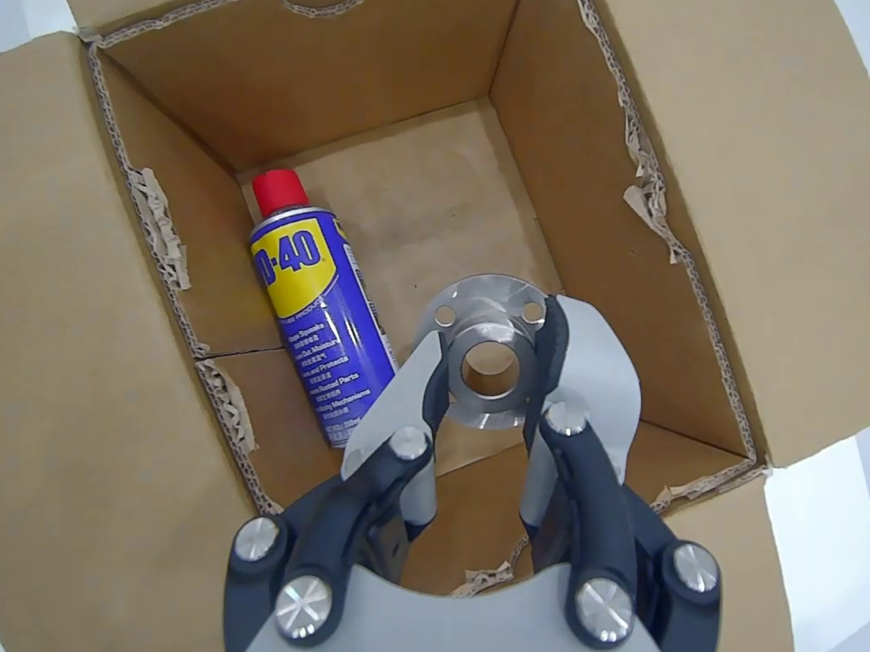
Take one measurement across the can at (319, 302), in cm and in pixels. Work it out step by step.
Actual size ~ 6.0 cm
Edge pixels: (277, 320), (364, 285)
Size in the image = sqrt((364 - 277)**2 + (320 - 285)**2) = 94 px
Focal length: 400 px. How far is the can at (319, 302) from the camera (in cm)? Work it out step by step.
Depth = focal length * actual size / size in the image = 400 * 6.0 / 94 = 25.5 cm
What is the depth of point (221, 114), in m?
0.236
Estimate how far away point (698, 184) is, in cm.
18.3
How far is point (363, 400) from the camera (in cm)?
25.9
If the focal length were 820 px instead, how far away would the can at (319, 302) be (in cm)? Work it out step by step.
Depth = focal length * actual size / size in the image = 820 * 6.0 / 94 = 52.3 cm
